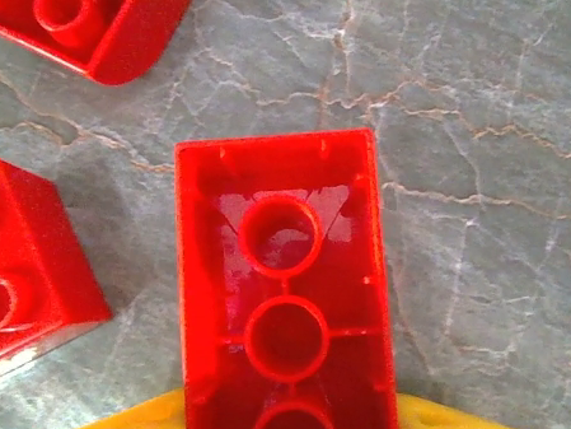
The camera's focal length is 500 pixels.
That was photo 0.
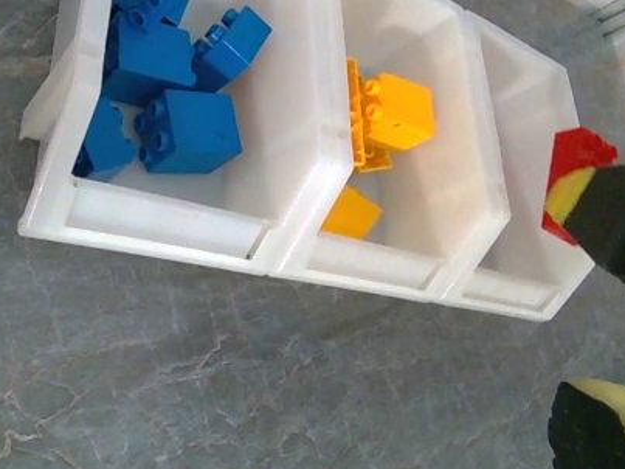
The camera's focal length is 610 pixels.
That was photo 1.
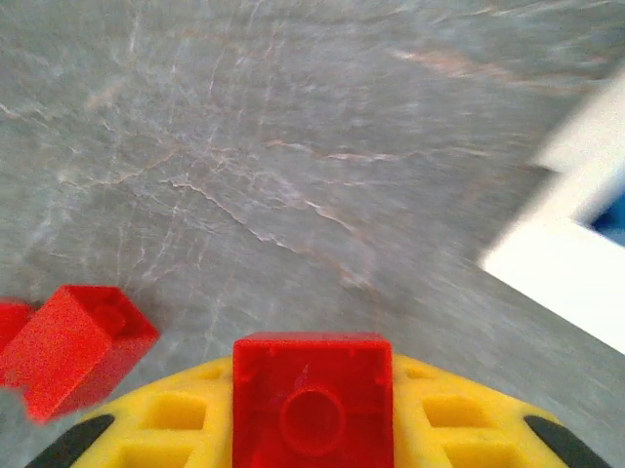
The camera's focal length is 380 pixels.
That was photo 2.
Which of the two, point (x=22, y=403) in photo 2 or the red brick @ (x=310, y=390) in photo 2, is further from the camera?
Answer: I'd go with point (x=22, y=403) in photo 2.
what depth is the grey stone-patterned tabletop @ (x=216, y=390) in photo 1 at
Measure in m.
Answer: It's about 0.296 meters away.
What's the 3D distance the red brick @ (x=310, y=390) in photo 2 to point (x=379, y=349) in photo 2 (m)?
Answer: ~0.016 meters
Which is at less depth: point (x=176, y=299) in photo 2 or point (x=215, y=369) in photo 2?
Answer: That's point (x=215, y=369) in photo 2.
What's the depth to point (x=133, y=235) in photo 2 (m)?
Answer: Roughly 0.174 meters from the viewpoint.
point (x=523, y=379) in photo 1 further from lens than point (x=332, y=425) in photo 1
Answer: yes
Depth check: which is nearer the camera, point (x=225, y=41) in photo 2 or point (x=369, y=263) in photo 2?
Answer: Point (x=369, y=263) in photo 2 is closest.
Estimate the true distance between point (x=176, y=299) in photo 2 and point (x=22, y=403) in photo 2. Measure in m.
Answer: I get 0.084 meters.
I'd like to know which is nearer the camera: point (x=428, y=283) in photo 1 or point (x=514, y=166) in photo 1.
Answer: I'd say point (x=428, y=283) in photo 1.
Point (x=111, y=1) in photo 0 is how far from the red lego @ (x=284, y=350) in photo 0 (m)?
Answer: ~0.069 meters
